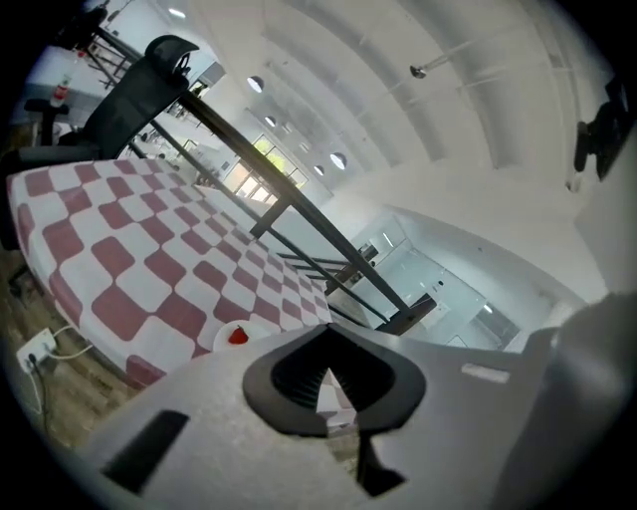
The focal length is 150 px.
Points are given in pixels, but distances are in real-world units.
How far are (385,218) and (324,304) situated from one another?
3.763 meters

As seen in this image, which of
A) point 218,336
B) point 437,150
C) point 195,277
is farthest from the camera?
point 437,150

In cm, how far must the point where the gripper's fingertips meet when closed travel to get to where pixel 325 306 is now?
68.3

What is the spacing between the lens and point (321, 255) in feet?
9.040

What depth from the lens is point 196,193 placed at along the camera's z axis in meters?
0.517

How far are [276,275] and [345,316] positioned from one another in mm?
881

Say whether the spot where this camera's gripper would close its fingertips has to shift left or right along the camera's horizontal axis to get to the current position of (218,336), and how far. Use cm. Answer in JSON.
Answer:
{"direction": "left", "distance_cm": 21.8}

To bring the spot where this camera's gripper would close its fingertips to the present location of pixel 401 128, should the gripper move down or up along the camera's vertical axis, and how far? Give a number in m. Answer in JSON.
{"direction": "up", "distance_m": 3.094}

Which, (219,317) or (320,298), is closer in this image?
(219,317)

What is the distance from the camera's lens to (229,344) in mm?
261

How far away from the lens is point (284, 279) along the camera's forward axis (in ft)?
2.102

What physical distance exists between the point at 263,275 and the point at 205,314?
0.930ft

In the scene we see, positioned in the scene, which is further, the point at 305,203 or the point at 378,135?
the point at 378,135

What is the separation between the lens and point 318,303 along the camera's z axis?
0.720 metres

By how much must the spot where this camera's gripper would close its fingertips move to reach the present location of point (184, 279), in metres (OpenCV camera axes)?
(-0.318, 0.005, 0.164)

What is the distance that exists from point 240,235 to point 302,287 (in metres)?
0.371

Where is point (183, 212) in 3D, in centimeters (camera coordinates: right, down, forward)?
(-45.7, -14.0, 39.3)

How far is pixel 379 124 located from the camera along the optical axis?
3.078 m

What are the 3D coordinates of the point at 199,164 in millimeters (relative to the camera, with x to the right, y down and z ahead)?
(-612, -456, 576)

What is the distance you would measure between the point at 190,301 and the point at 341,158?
183.02 inches

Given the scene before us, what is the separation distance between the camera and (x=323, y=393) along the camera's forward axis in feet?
1.060

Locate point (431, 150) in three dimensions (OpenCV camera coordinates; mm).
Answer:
(2579, -2391, 2583)

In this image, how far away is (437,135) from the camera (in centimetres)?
216.1

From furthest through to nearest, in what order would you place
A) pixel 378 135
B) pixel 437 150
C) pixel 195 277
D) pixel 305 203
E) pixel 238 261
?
pixel 378 135, pixel 437 150, pixel 305 203, pixel 238 261, pixel 195 277

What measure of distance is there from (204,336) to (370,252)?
9.466 feet

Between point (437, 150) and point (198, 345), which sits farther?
point (437, 150)

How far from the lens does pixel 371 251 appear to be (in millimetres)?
2829
